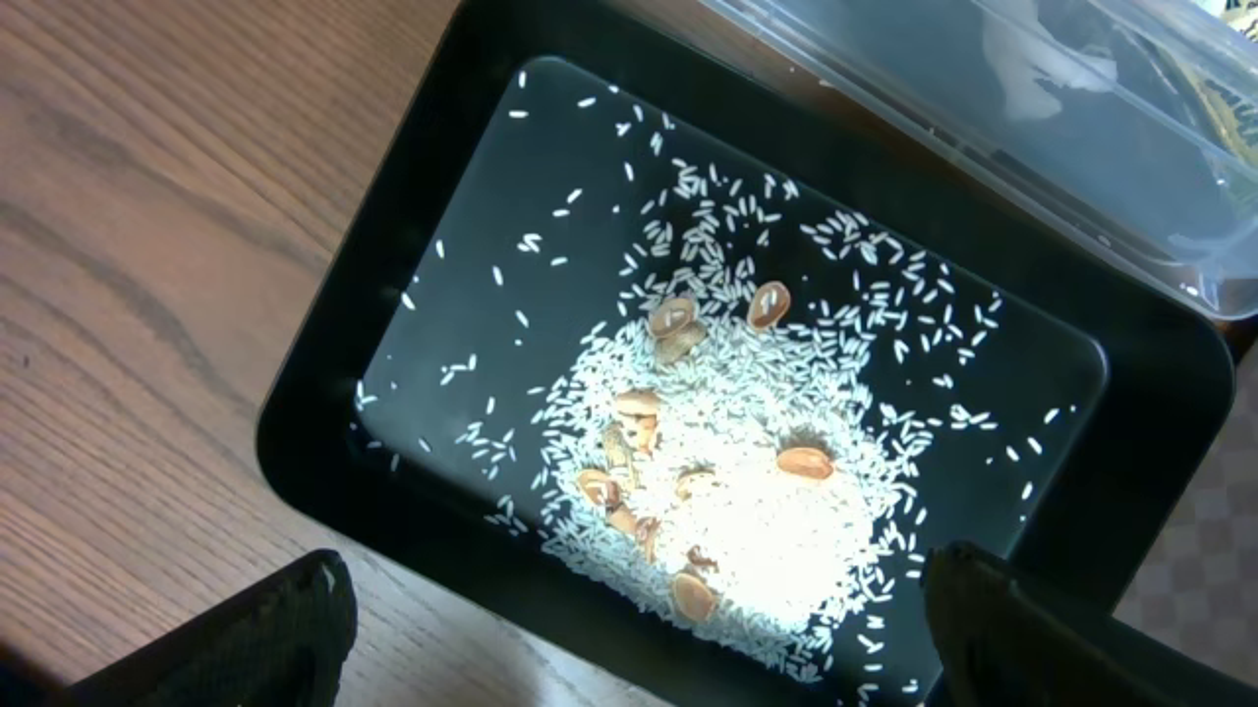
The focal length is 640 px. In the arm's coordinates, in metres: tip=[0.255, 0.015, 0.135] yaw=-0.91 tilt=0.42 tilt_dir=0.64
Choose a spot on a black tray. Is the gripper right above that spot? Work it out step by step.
Black tray: pixel (1160, 411)
Spot straight below the gripper: (627, 432)
Offset right in the picture: about 0.181 m
Offset up in the picture: about 0.011 m
Picture right, in the arm's axes = (cos(yaw), sin(yaw)) = (cos(-0.91), sin(-0.91)) = (0.614, -0.790)
Picture up, in the arm's axes = (-sin(yaw), cos(yaw)) = (0.790, 0.614)
Move = offset right * picture right + offset up * picture up = 0.181 * (0.614, -0.790) + 0.011 * (0.790, 0.614) = (0.120, -0.136) m
Goal = tip + move = (0.255, 0.015) + (0.120, -0.136) = (0.375, -0.121) m
Length of the move = sqrt(0.120^2 + (-0.136)^2) = 0.181 m
Lined up (within 0.02 m)? 0.181 >= 0.02, so no
